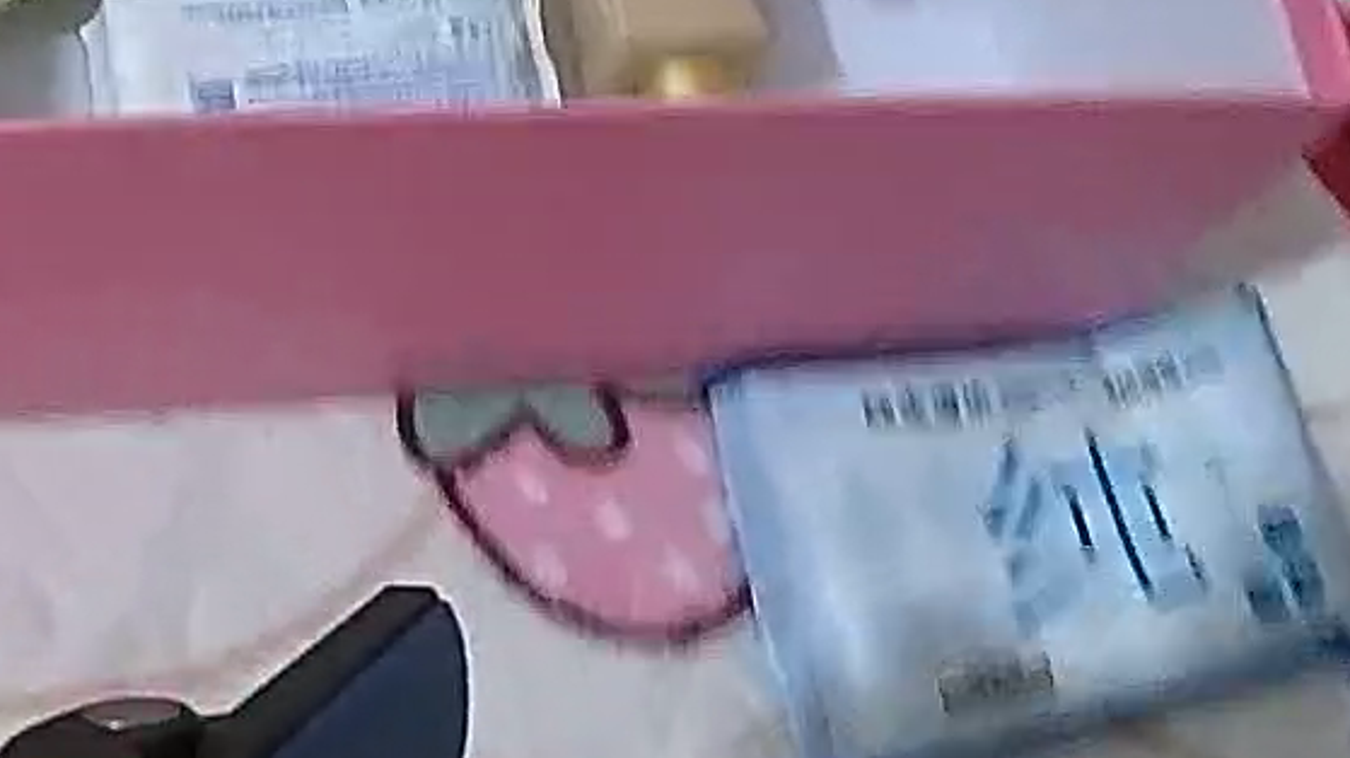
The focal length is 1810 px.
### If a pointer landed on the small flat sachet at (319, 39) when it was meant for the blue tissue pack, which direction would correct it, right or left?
right

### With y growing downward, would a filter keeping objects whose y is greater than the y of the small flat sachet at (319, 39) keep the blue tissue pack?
yes

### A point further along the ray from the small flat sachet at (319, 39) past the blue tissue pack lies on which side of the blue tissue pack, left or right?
right

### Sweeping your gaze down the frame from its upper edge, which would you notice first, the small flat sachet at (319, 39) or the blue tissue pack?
the small flat sachet

